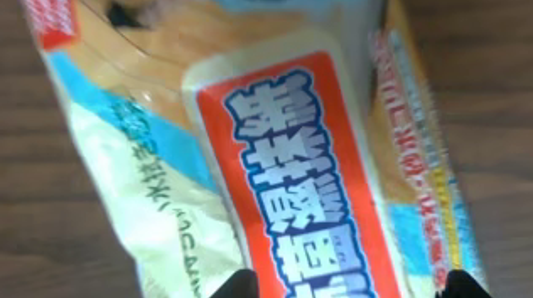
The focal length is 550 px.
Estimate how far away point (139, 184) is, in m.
0.157
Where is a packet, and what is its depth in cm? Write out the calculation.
Location: (226, 49)
Edge pixels: (100, 193), (430, 102)
Apparent size = sqrt((430 - 100)^2 + (193 - 102)^2) = 342 px
Real size: about 10.3 cm
Distance = focal length * real size / apparent size = 550 * 10.3 / 342 = 16.6 cm
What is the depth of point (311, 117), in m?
0.155
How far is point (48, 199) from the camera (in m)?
0.196
